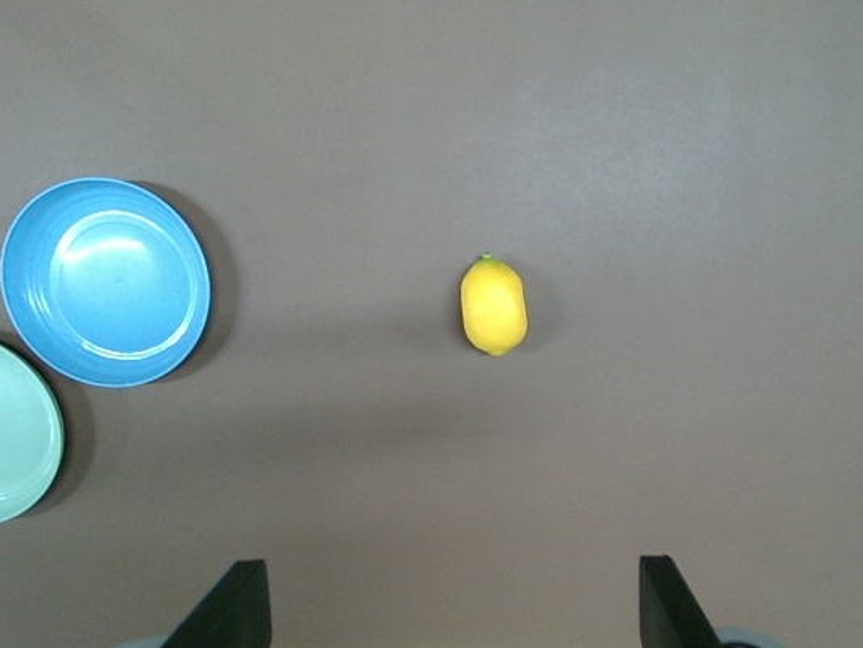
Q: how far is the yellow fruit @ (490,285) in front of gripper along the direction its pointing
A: 15.8 in
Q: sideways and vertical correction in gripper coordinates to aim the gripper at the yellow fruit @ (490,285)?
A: right 0.4 in and up 2.3 in
